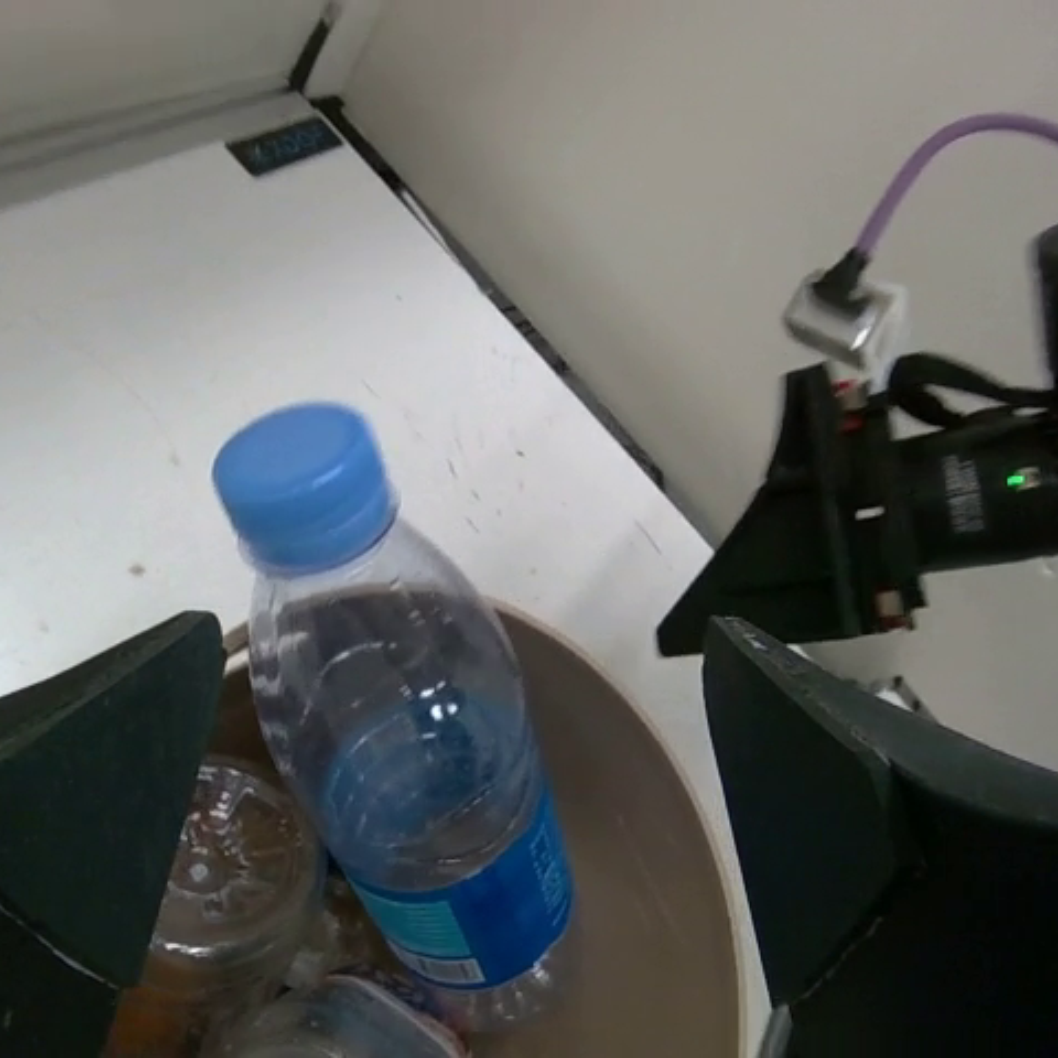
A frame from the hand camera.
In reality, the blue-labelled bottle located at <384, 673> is 0.060 m wide.
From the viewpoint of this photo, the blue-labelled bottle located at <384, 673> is 0.187 m away.
